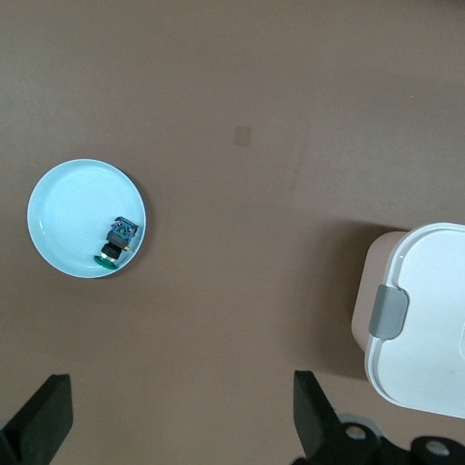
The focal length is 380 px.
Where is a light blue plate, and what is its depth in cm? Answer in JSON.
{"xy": [79, 198], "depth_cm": 59.4}
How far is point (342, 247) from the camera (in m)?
0.598
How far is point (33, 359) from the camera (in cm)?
62.7
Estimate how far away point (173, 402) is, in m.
0.632
